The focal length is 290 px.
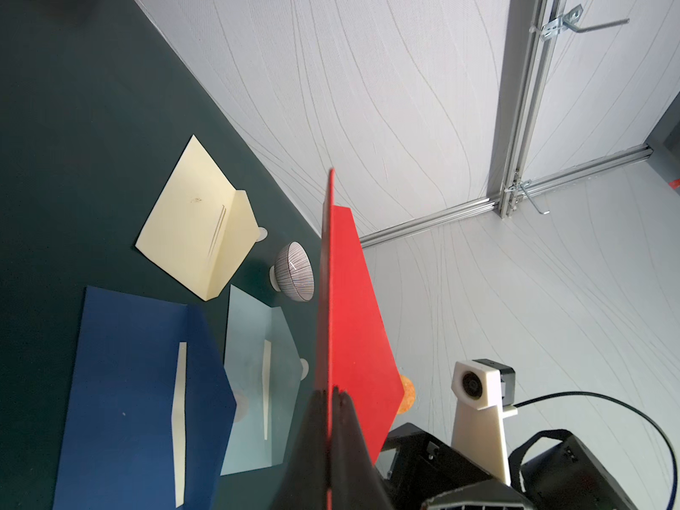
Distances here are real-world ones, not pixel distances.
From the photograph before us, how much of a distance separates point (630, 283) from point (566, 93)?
44.8cm

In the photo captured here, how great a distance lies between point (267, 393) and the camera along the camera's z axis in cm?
43.7

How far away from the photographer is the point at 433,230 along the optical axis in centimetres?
94.8

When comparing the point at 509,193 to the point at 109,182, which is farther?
the point at 509,193

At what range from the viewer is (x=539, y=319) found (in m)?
0.739

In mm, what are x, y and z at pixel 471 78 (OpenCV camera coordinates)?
(262, -330, 568)

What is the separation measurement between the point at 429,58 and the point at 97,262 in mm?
587

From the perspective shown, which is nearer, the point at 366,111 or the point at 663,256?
the point at 366,111

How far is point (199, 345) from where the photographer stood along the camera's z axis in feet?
1.034

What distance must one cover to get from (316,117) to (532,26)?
40.3cm

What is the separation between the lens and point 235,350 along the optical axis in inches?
15.58

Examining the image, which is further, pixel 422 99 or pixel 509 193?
pixel 509 193

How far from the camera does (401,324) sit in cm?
85.3

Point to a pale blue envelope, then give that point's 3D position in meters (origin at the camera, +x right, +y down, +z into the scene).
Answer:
(257, 366), at (-0.125, 0.157, 0.432)

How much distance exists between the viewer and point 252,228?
44.4 cm

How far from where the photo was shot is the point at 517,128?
633 mm

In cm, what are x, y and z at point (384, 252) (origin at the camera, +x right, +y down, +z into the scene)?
(14.9, -1.1, 97.4)

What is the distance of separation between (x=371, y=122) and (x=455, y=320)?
53.8cm
